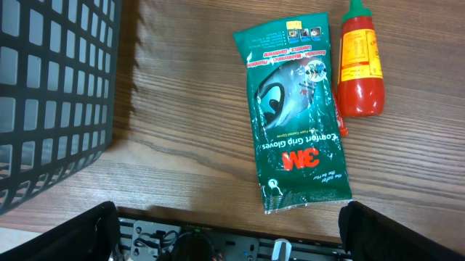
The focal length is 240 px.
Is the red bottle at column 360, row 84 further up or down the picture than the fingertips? up
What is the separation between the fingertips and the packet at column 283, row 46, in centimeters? 29.9 cm
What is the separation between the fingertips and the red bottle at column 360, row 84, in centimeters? 30.4 cm
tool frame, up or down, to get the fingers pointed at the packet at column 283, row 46 up
